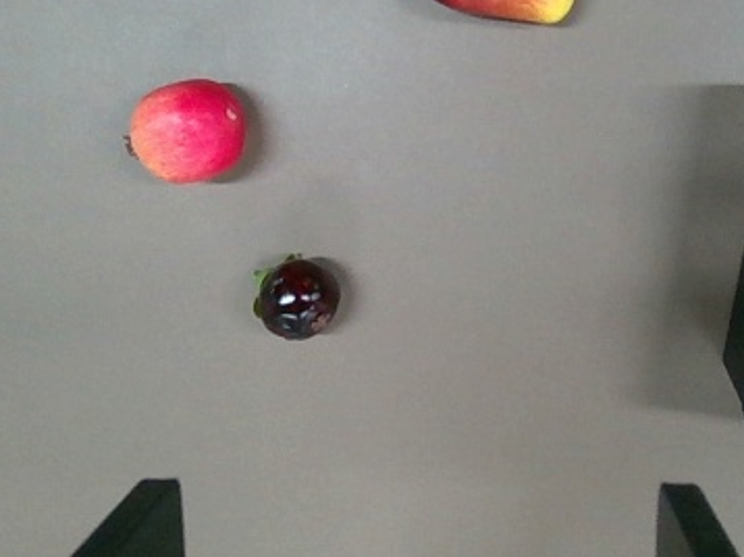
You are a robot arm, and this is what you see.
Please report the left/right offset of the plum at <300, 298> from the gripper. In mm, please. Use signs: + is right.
-114
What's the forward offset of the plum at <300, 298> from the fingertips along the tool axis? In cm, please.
42.2
